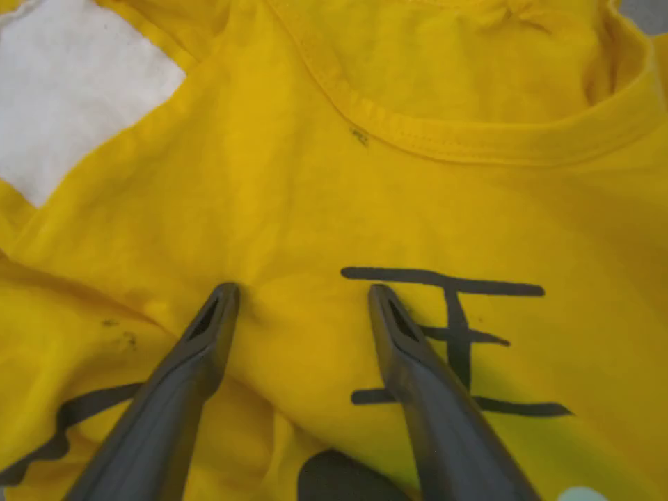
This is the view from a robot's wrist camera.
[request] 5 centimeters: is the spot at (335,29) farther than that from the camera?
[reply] yep
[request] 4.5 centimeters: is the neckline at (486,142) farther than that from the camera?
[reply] yep
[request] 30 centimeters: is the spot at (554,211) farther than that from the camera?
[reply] nope
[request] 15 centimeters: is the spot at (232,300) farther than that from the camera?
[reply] nope
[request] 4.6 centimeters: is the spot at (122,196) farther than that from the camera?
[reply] yep
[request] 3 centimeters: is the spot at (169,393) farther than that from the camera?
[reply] yep
